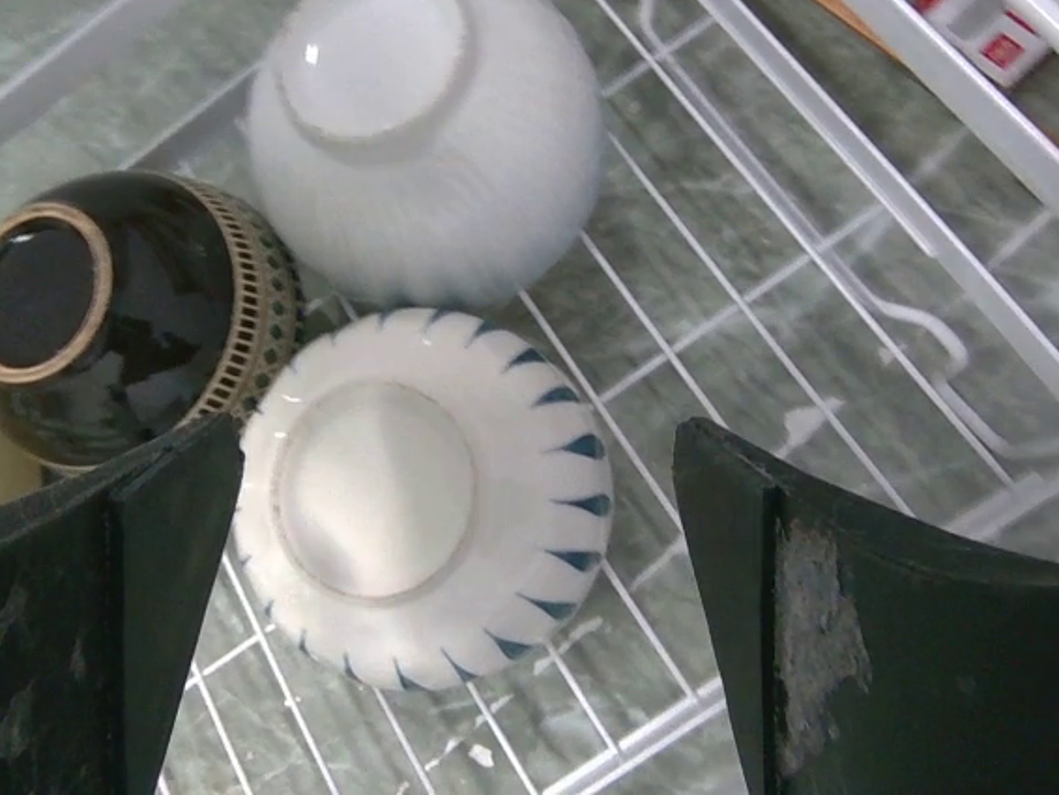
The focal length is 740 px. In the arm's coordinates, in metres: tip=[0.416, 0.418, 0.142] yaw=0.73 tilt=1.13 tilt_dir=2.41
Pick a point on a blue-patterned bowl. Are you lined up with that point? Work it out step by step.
Blue-patterned bowl: at (423, 496)
Where the gripper would land if lowered straight down: (506, 442)
Error right in the picture ~ -0.020 m
Error up in the picture ~ -0.014 m
Picture right, in the arm's axes = (cos(yaw), sin(yaw)) = (cos(0.73), sin(0.73)) = (0.745, 0.667)
Picture up, in the arm's axes = (-sin(yaw), cos(yaw)) = (-0.667, 0.745)
Move = error right * picture right + error up * picture up = -0.020 * (0.745, 0.667) + (-0.014) * (-0.667, 0.745) = (-0.006, -0.024) m
Goal = tip + move = (0.416, 0.418) + (-0.006, -0.024) = (0.410, 0.394) m
Distance to move = sqrt((-0.006)**2 + (-0.024)**2) = 0.025 m
Lined up (within 0.02 m)? 0.025 >= 0.02, so no
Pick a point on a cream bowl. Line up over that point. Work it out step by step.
Cream bowl: at (423, 122)
Where the gripper would land if lowered straight down: (506, 442)
Error right in the picture ~ -0.017 m
Error up in the picture ~ 0.080 m
Picture right, in the arm's axes = (cos(yaw), sin(yaw)) = (cos(0.73), sin(0.73)) = (0.745, 0.667)
Picture up, in the arm's axes = (-sin(yaw), cos(yaw)) = (-0.667, 0.745)
Move = error right * picture right + error up * picture up = -0.017 * (0.745, 0.667) + 0.080 * (-0.667, 0.745) = (-0.066, 0.048) m
Goal = tip + move = (0.416, 0.418) + (-0.066, 0.048) = (0.350, 0.466) m
Distance to move = sqrt((-0.066)**2 + 0.048**2) = 0.082 m
Already lined up (within 0.02 m)? 0.082 >= 0.02, so no
